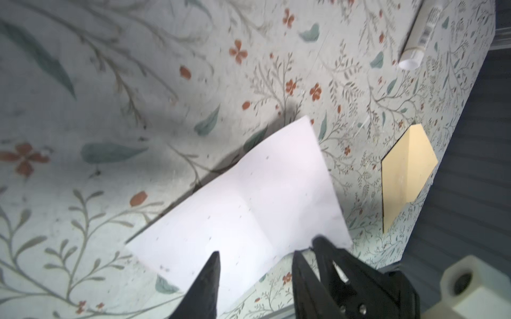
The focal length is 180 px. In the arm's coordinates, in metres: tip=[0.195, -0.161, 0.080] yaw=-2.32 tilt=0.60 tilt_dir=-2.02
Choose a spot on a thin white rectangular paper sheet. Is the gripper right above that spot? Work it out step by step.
Thin white rectangular paper sheet: pixel (258, 214)
Going straight down, the gripper lands at: (208, 203)
Offset right in the image ≈ 0.048 m
Offset up in the image ≈ -0.025 m
Image right, in the arm's axes = (cos(yaw), sin(yaw)) = (cos(-2.32), sin(-2.32)) = (-0.681, -0.732)
Image up, in the arm's axes = (-sin(yaw), cos(yaw)) = (0.732, -0.681)
Move = offset right × image right + offset up × image up = 0.048 × (-0.681, -0.732) + (-0.025) × (0.732, -0.681) = (-0.051, -0.018) m
New position = tip + move = (0.195, -0.161) + (-0.051, -0.018) = (0.144, -0.179) m
Length of the move = √((-0.051)² + (-0.018)²) = 0.054 m
Lined up (within 0.02 m)? 0.054 ≥ 0.02, so no
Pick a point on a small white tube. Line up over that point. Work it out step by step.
Small white tube: pixel (412, 55)
Going straight down, the gripper lands at: (208, 203)
Offset right in the image ≈ 0.293 m
Offset up in the image ≈ 0.132 m
Image right, in the arm's axes = (cos(yaw), sin(yaw)) = (cos(-2.32), sin(-2.32)) = (-0.681, -0.732)
Image up, in the arm's axes = (-sin(yaw), cos(yaw)) = (0.732, -0.681)
Move = offset right × image right + offset up × image up = 0.293 × (-0.681, -0.732) + 0.132 × (0.732, -0.681) = (-0.103, -0.304) m
New position = tip + move = (0.195, -0.161) + (-0.103, -0.304) = (0.092, -0.465) m
Length of the move = √((-0.103)² + (-0.304)²) = 0.321 m
Already lined up (within 0.02 m)? 0.321 ≥ 0.02, so no
